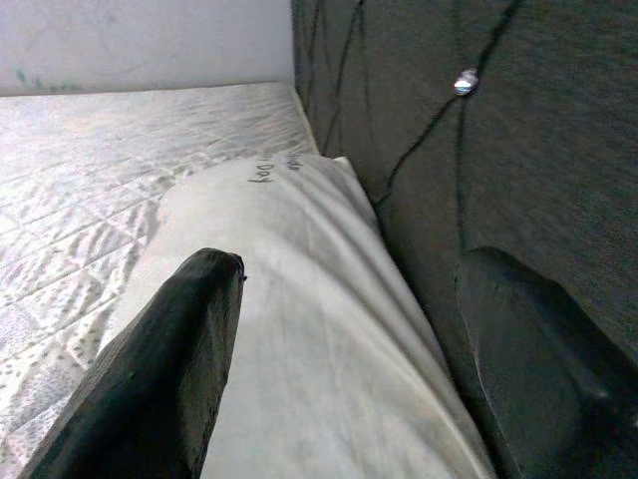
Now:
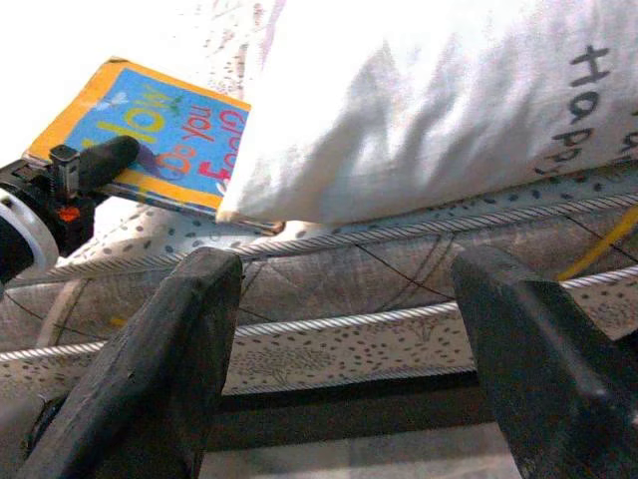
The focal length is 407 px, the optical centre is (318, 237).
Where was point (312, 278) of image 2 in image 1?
out of view
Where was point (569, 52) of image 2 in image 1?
out of view
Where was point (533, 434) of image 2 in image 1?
on the gripper
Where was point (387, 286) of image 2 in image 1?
out of view
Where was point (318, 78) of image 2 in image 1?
out of view
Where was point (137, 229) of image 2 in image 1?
out of view
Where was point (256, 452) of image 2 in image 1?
out of view
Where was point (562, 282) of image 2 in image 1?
out of view
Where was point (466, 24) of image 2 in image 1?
out of view
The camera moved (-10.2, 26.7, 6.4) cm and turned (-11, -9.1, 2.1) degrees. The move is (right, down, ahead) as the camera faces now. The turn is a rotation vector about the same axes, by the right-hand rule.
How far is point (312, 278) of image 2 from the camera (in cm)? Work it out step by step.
In image 1: out of view, so can't triangulate
Depth by eye ≈ 30.8 cm
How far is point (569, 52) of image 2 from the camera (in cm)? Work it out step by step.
In image 1: out of view, so can't triangulate
Depth by eye ≈ 21.1 cm
